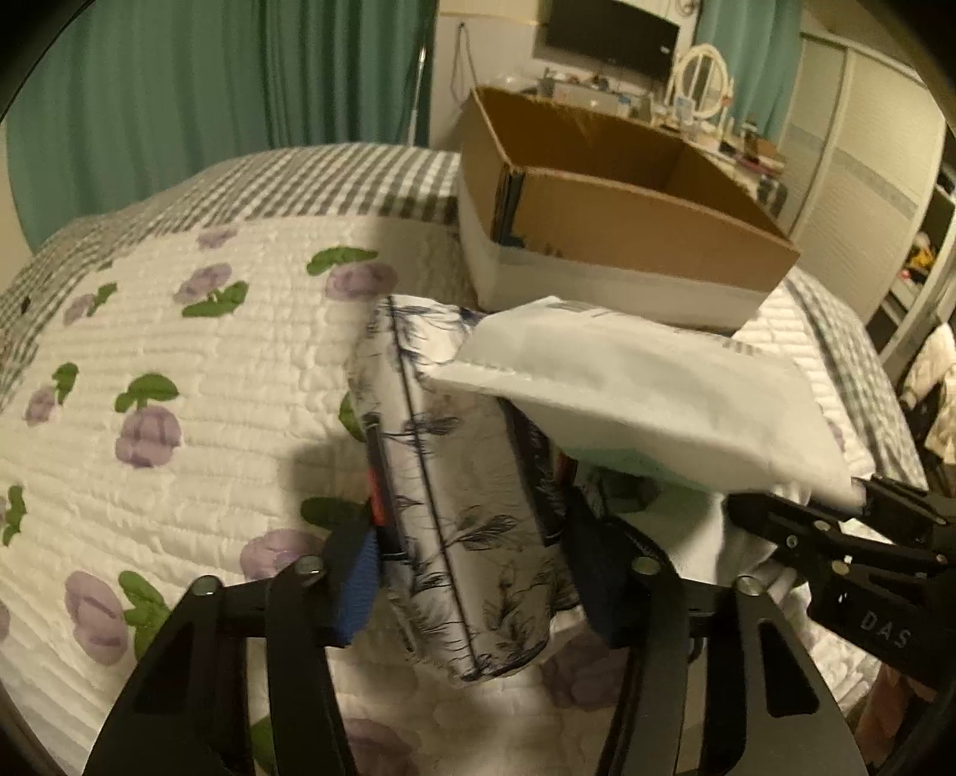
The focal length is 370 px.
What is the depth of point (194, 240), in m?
0.231
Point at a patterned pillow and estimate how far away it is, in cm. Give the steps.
Position in the image: (469, 507)
Edges: (373, 500), (550, 466)
Apparent size = √((550 − 373)² + (500 − 466)²) = 180 px
Actual size ≈ 4.9 cm
Depth = focal length × actual size / apparent size = 370 × 4.9 / 180 = 10.1 cm
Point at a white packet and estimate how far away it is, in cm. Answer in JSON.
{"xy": [758, 421], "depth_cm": 6.6}
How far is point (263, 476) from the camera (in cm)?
14.3
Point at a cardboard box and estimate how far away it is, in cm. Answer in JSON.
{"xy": [579, 203], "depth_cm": 13.5}
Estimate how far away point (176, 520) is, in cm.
11.9
